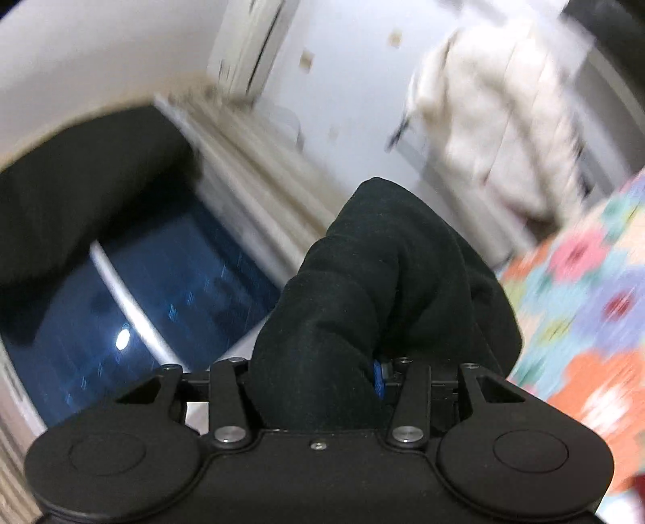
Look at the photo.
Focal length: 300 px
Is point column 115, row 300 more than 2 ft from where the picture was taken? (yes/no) yes
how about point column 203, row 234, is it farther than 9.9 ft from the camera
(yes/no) no
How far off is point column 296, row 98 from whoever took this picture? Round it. about 5 ft
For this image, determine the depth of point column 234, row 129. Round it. about 5 ft
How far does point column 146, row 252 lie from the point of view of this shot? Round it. about 4 ft
